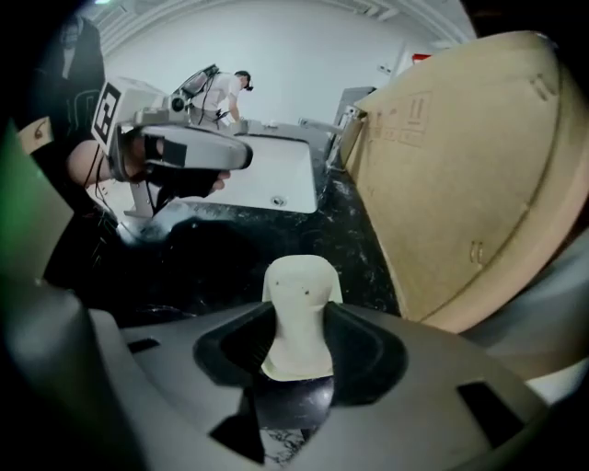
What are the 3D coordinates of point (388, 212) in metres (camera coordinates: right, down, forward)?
(0.146, -0.034, 0.201)

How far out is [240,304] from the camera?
139 mm

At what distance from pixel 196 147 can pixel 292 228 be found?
0.163 meters

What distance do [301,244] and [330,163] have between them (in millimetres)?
285

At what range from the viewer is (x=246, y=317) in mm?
69

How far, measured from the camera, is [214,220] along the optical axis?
198 mm

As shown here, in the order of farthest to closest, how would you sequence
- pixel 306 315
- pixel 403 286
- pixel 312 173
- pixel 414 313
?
1. pixel 312 173
2. pixel 403 286
3. pixel 414 313
4. pixel 306 315

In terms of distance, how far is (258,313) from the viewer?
0.260 feet

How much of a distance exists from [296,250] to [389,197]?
0.170m

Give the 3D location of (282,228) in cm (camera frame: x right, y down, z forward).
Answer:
(-2.5, -0.9, 21.5)

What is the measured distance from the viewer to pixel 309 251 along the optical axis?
200mm

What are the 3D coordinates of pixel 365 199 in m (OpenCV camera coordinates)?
(0.153, -0.079, 0.292)

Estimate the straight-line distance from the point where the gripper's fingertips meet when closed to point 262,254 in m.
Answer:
0.090

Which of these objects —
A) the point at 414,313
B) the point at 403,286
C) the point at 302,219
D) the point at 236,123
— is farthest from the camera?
the point at 236,123

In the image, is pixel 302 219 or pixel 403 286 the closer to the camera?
pixel 403 286

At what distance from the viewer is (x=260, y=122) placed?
0.623 meters

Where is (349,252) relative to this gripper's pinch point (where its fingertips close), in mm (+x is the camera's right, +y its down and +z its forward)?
(88, -24, 106)

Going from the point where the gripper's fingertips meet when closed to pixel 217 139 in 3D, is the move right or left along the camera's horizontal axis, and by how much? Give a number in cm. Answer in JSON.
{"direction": "left", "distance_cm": 6.0}

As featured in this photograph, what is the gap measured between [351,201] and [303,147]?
333mm

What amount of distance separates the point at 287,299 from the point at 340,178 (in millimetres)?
347

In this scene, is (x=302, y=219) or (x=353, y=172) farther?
(x=353, y=172)

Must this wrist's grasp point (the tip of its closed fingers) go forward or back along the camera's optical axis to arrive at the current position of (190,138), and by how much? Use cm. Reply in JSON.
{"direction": "back", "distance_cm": 2.4}

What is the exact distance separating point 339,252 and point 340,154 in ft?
0.941

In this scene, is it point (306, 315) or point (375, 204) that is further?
point (375, 204)

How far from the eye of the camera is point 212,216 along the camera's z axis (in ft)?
0.660

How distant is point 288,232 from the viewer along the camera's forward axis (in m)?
0.213

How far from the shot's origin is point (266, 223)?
215 millimetres
